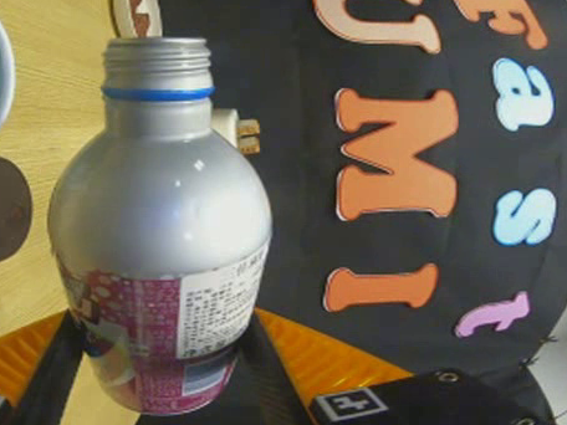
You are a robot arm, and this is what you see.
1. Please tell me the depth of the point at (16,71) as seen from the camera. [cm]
26.4
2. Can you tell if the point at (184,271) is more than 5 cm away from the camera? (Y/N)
Y.
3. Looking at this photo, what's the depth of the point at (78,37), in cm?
38.3
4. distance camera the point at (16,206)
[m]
0.275
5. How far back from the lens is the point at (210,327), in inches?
4.7
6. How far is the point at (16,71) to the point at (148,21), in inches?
16.5
